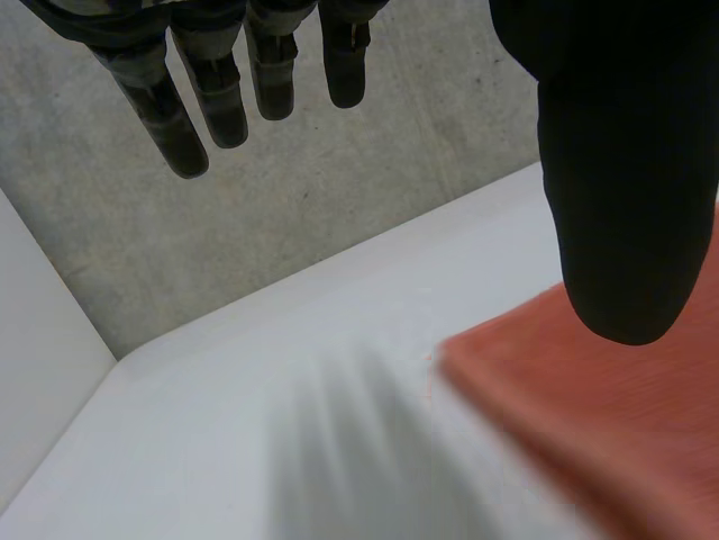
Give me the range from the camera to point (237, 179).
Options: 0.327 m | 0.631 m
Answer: 0.631 m
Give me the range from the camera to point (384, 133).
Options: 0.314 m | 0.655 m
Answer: 0.655 m
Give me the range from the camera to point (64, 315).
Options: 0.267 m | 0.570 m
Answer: 0.570 m
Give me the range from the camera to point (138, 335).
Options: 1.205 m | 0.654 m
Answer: 0.654 m
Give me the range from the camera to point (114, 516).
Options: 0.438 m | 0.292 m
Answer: 0.292 m
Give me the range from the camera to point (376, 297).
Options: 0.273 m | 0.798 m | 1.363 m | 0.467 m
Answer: 0.467 m
